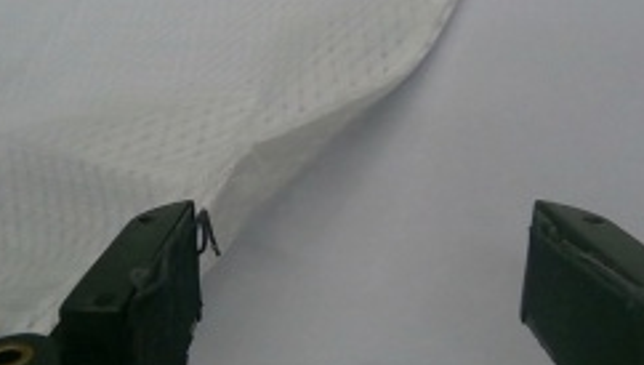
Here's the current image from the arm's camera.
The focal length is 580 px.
The spot at (371, 243) vs the spot at (413, 97), which is nearer the lens?
(1) the spot at (371, 243)
(2) the spot at (413, 97)
1
The spot at (552, 46) vs the spot at (222, 9), which is nearer the lens?
(1) the spot at (222, 9)
(2) the spot at (552, 46)
2
The spot at (230, 11) vs the spot at (368, 118), which is nearer the lens?
(1) the spot at (230, 11)
(2) the spot at (368, 118)
2
i need the depth for the spot at (328, 177)
(1) 0.128m
(2) 0.201m
2
Tell me how far it is between the spot at (230, 11) and the spot at (222, 9).
0.005m.
